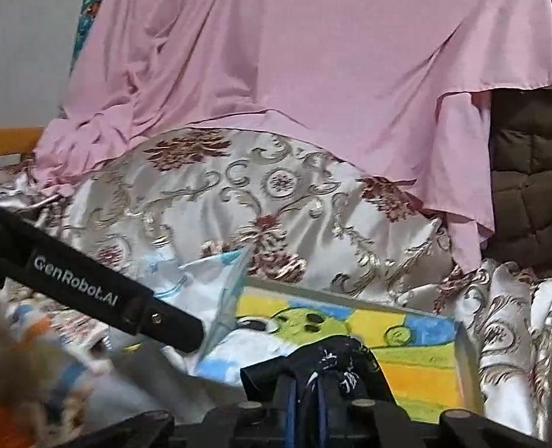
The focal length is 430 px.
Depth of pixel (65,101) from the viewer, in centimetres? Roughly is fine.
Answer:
111
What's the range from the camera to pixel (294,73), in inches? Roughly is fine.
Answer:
41
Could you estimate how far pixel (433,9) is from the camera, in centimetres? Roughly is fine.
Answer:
98
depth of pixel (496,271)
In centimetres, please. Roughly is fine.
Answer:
63
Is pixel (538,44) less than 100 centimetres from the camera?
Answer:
Yep.
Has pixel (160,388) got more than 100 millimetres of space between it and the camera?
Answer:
Yep.
